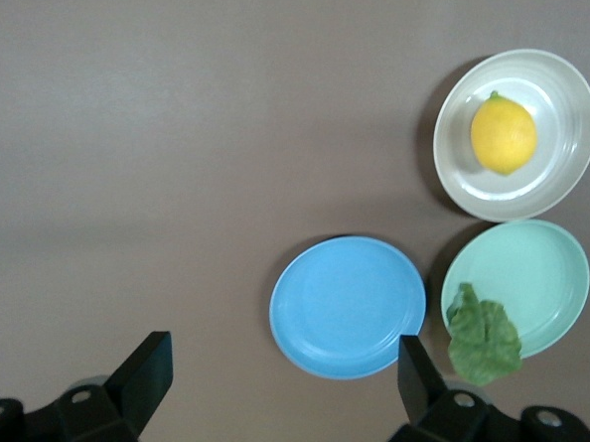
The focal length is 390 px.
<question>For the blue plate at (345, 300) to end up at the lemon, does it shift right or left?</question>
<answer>right</answer>
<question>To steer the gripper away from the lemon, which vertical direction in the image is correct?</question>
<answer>down</answer>
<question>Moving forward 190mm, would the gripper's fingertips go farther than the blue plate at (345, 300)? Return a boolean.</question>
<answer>false</answer>
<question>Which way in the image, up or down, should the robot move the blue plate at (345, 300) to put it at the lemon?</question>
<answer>up</answer>
